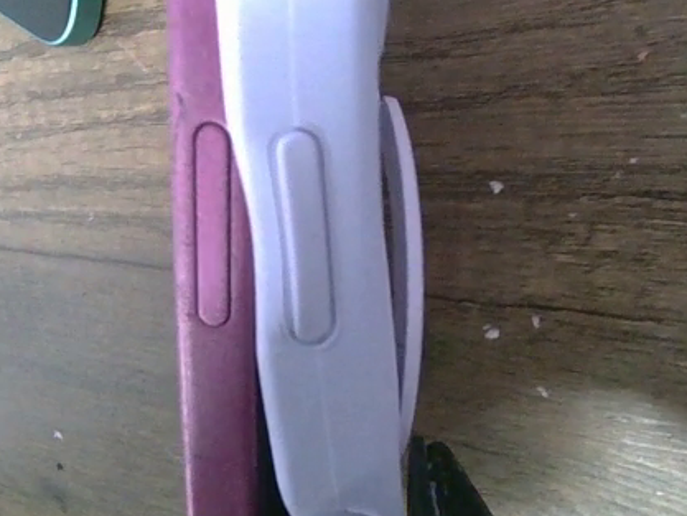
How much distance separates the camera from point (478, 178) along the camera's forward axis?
0.369 ft

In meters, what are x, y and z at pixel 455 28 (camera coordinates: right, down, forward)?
(0.019, -0.039, 0.108)

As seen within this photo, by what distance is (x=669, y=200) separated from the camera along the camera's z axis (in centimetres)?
9.5

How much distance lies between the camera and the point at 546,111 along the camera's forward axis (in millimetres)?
103

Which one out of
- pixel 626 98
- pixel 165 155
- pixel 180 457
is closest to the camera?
pixel 626 98

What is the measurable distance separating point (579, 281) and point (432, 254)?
0.091ft

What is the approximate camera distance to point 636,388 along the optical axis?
0.105m

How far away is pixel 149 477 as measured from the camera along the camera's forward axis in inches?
7.73

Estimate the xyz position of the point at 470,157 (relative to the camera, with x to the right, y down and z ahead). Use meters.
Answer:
(0.022, -0.018, 0.112)

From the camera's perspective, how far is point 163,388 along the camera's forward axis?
18.1 centimetres

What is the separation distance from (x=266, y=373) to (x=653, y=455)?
0.082 metres

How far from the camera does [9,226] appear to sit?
0.681 ft

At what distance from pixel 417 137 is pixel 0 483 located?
23.3 cm

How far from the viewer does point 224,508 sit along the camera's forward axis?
6.3cm

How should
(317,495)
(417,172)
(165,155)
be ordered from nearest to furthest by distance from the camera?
1. (317,495)
2. (417,172)
3. (165,155)

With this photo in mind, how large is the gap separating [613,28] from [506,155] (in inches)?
1.01

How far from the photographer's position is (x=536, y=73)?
102mm

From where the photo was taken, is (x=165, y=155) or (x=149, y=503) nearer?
(x=165, y=155)

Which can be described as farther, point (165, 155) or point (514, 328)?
point (165, 155)

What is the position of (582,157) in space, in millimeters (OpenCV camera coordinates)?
(39, -16, 101)
